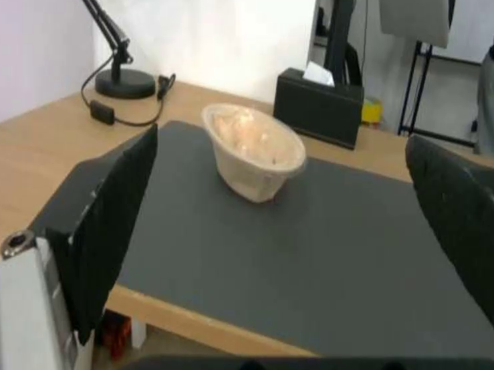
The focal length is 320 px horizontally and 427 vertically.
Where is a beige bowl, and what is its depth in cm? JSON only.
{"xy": [246, 159], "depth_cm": 43.2}
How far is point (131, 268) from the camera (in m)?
0.351
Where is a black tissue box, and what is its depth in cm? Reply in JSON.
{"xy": [319, 111], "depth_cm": 73.6}
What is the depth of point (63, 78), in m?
1.060
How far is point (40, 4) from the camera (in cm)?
94.2
